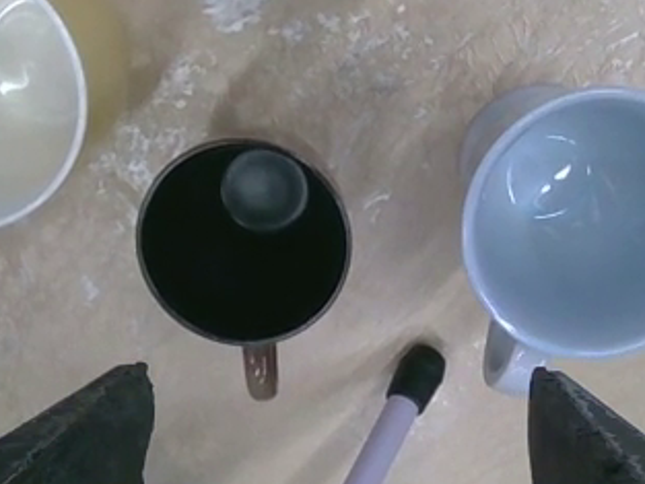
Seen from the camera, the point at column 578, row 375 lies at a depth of 38.3 cm.
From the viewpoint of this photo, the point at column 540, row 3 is 33.8 cm away.
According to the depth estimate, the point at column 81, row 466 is 11.4 cm from the camera.
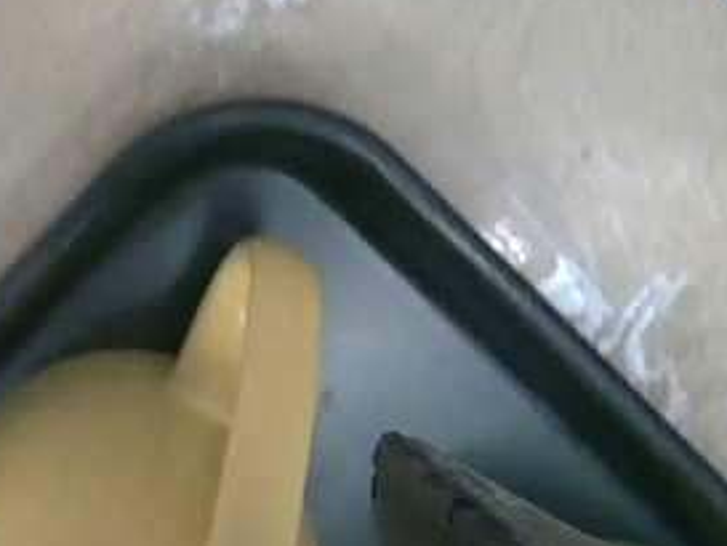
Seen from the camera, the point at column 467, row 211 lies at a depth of 25.7 cm.
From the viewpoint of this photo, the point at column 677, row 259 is 27.0 cm away.
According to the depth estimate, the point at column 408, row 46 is 24.3 cm from the camera.
